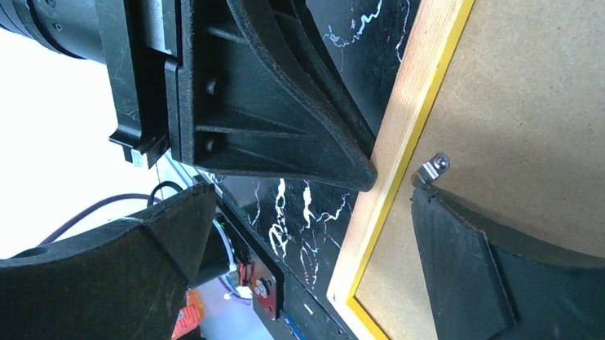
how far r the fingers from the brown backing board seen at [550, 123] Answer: Around 9.0cm, I'd say.
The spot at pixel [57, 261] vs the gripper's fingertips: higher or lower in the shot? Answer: In the shot, the spot at pixel [57, 261] appears lower than the gripper's fingertips.
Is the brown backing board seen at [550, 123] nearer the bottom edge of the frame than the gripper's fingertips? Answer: No.
